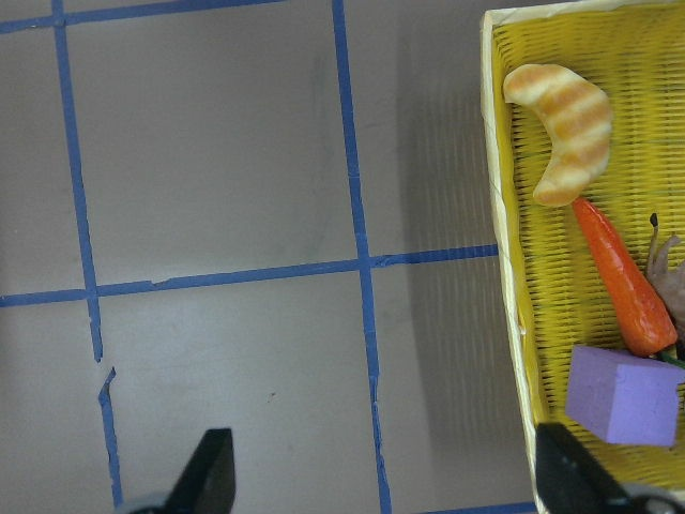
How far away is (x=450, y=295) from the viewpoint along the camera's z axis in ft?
1.42

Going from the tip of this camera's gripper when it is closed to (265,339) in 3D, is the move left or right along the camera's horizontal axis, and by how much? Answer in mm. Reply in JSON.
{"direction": "left", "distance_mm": 81}

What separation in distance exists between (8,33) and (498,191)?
432 millimetres

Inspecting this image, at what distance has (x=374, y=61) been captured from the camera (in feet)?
1.39

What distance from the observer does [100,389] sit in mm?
444

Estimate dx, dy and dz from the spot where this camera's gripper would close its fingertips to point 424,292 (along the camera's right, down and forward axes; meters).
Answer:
(0.058, -0.028, 0.274)

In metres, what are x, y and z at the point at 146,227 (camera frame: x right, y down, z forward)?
(-0.173, -0.027, 0.434)

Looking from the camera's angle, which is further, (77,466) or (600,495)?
(77,466)

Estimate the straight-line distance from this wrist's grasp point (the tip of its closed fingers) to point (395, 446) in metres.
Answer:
0.30

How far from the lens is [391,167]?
1.403 feet

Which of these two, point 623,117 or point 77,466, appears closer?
point 623,117

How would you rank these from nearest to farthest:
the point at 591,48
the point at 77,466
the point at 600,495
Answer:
the point at 600,495, the point at 591,48, the point at 77,466

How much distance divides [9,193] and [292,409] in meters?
0.31

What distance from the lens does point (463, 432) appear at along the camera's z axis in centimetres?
44.2

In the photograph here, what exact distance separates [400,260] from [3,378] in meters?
0.37

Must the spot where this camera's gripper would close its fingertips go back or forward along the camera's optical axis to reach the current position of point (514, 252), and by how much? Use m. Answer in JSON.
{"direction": "forward", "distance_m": 0.225}

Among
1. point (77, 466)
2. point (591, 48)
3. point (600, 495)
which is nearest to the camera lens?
point (600, 495)

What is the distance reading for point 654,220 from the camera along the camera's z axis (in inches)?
16.44

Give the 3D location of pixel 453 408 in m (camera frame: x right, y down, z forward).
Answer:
(0.097, 0.133, 0.441)

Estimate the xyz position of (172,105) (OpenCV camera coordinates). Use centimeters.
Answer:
(-14.7, -13.2, 42.7)

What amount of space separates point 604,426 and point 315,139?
1.062ft

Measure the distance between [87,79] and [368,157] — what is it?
25.1 cm

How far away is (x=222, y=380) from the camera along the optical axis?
442 mm

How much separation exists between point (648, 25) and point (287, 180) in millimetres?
309

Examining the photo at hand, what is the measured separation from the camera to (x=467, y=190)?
1.404ft

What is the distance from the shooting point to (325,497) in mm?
448

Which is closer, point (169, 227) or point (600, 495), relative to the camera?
point (600, 495)
